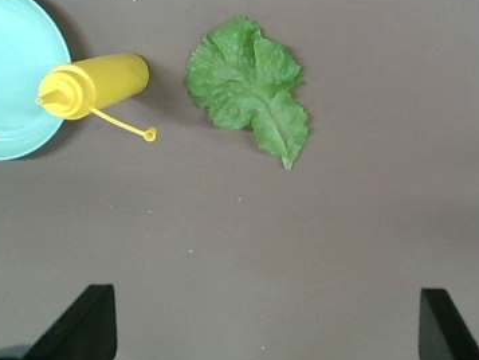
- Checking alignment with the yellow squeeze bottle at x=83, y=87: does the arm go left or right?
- left
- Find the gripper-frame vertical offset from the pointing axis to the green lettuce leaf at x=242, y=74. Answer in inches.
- up by 2.1 in
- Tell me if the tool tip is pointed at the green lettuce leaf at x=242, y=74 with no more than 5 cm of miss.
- nope
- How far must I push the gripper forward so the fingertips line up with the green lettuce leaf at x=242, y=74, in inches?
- 15.8 in
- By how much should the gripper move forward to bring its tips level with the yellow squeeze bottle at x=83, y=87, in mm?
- 280 mm
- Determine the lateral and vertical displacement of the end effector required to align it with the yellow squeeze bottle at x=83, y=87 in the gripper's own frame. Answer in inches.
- left by 6.8 in; up by 1.9 in
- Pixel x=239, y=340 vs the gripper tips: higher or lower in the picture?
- lower
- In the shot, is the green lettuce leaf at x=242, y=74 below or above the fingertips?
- above
